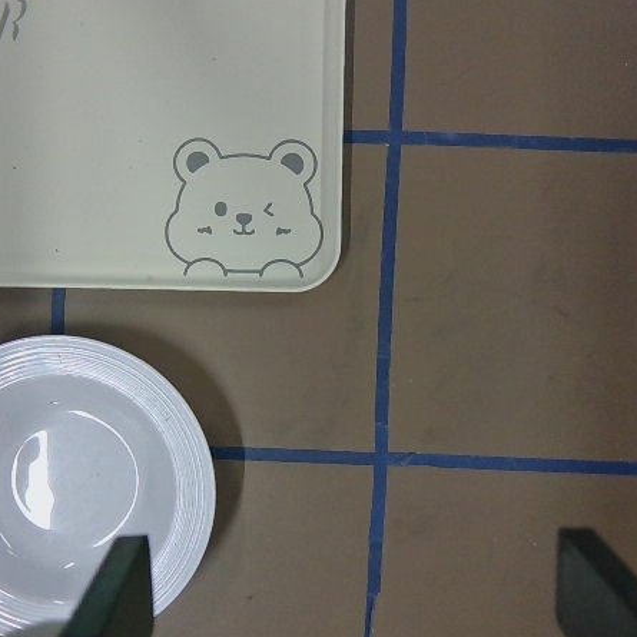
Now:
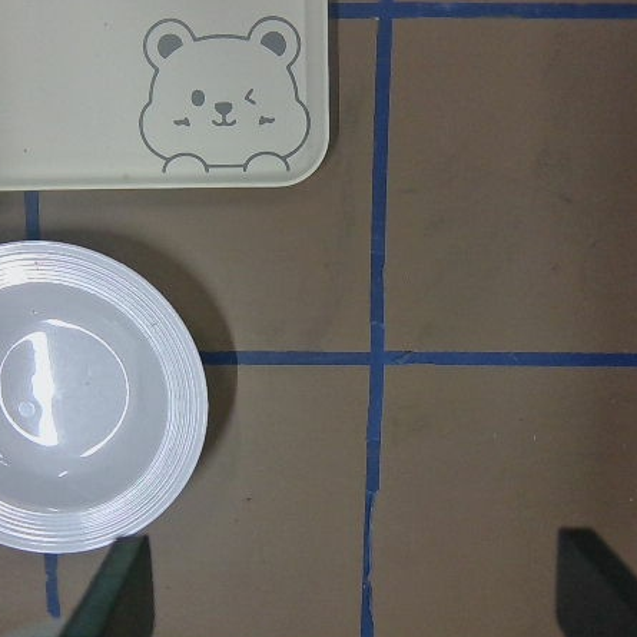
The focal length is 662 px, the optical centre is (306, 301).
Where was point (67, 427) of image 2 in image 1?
[77, 518]
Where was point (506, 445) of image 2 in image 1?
[506, 551]
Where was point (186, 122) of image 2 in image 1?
[209, 230]
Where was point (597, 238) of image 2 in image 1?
[592, 350]
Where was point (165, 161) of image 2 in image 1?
[187, 264]
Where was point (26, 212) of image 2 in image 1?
[52, 308]
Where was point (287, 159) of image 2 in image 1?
[300, 267]
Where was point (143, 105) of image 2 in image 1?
[170, 213]
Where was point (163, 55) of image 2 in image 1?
[191, 169]
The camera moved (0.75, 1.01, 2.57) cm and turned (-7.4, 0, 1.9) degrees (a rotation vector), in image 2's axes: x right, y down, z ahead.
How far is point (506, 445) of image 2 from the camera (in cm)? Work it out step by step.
In image 1: (506, 551)
Lens distortion: small
Without the rotation = (506, 551) rotated by (7.4, 0, -1.9) degrees = (505, 451)
Parallax in y = 451 - 445 = 6 px, too small to triangulate
Estimated depth ≈ 49.2 cm
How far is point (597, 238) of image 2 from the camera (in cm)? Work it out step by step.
In image 1: (592, 350)
Lens distortion: small
Without the rotation = (592, 350) rotated by (7.4, 0, -1.9) degrees = (592, 255)
Parallax in y = 255 - 238 = 17 px
Pixels from centre = 255 - 301 = -46 px
Depth = (focal length * move down - pixels from centre * move ahead) / parallax = (662 * 1.01 - (-46) * 2.57) / 17 = (668.62 - (-118.22)) / 17 = 786.84 / 17 = 46.3 cm
